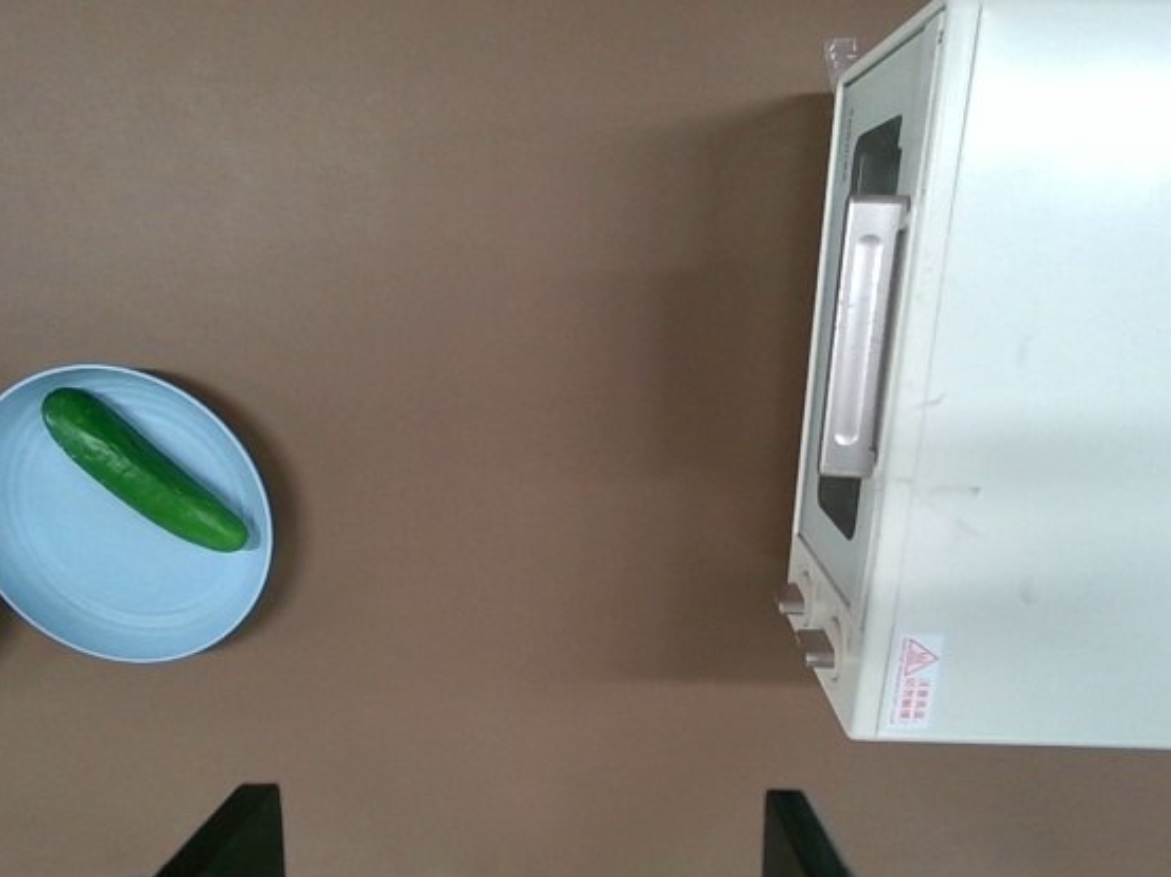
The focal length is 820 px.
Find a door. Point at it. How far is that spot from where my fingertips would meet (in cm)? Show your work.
Where the fingertips would meet: pixel (538, 790), depth ≈ 15.5 cm
Door: pixel (867, 342), depth ≈ 39.1 cm
Forward = object depth - fingertip depth = 39.1 - 15.5 = 23.6 cm
Right of the fingertips ≈ 14.3 cm
Down from the fingertips ≈ -13.4 cm
Total distance = sqrt(forward^2 + right^2 + down^2) = sqrt(23.6^2 + 14.3^2 + (-13.4)^2) = 30.7 cm
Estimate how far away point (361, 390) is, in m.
0.586
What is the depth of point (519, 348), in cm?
57.8
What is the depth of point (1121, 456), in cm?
38.9
